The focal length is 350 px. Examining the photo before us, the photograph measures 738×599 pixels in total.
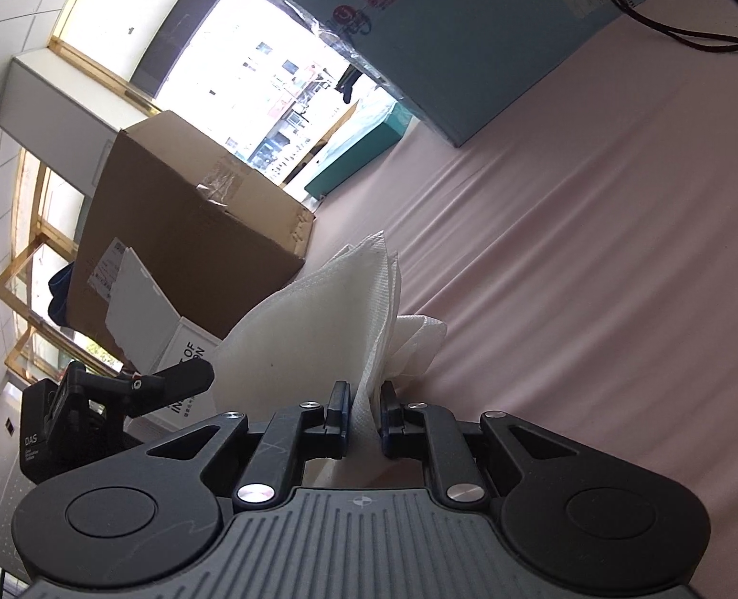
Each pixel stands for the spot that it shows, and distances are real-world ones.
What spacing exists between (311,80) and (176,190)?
321.4 centimetres

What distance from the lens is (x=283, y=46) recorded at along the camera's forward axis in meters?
2.641

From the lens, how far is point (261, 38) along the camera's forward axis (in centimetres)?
255.8

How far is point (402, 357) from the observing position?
13.7cm

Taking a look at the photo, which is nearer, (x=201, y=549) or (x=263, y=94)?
(x=201, y=549)

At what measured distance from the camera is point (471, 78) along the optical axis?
9.40 inches

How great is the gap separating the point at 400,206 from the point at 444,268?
11.9 cm

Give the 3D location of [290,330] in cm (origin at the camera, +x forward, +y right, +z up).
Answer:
(17.2, -3.8, -1.5)

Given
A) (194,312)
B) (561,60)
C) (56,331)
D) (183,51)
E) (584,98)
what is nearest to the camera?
(584,98)

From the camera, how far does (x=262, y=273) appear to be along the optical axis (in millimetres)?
425

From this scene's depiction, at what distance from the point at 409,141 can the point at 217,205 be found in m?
0.233

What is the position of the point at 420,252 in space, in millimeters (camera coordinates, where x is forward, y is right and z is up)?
(232, 34, 31)

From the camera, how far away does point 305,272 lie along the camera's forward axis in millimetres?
398

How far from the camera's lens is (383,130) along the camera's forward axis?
424 mm

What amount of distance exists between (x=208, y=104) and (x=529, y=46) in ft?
11.762

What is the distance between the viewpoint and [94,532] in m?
0.035

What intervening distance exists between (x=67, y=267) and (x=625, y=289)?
0.727 meters

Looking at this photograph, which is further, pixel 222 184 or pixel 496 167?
pixel 222 184

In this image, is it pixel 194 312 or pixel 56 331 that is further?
pixel 56 331

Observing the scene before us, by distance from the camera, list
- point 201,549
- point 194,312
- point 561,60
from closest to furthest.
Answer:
point 201,549 → point 561,60 → point 194,312

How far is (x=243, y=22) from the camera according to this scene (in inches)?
95.02

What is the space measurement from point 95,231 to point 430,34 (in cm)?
45.7

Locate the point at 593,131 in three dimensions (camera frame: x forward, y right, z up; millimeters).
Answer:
(156, 127, 95)
